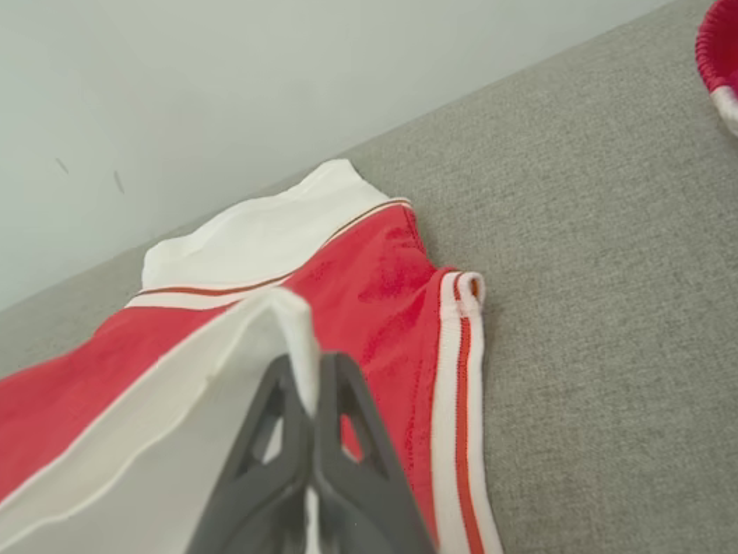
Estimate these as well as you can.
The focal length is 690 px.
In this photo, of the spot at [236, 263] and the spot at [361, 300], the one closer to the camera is the spot at [361, 300].
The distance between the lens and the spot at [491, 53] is 0.47 m.
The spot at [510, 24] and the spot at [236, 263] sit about 0.25 m from each other.
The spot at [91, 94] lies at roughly 0.51 m from the camera.
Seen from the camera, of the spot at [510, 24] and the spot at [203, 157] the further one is the spot at [203, 157].
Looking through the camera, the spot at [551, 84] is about 0.32 m away.
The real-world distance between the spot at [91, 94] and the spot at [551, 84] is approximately 0.35 m.
